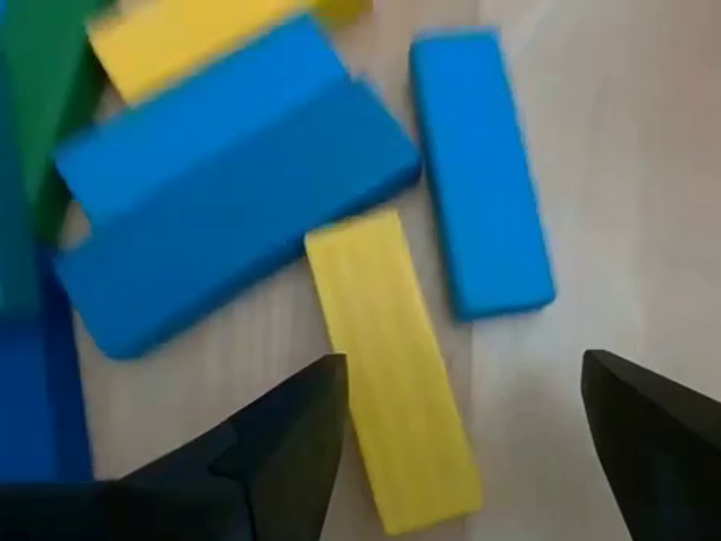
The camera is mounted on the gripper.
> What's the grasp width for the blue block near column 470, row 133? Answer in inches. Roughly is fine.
About 1 in across.
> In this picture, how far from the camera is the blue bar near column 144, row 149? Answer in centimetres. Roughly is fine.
Somewhere near 13 cm.
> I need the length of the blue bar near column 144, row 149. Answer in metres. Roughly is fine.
Roughly 0.07 m at its longest.
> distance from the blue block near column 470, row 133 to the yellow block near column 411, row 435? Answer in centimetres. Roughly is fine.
Around 8 cm, point to point.
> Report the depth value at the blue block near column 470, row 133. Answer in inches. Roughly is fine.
Maybe 5 in.
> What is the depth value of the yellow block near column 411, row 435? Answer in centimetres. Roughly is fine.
Estimated at 12 cm.
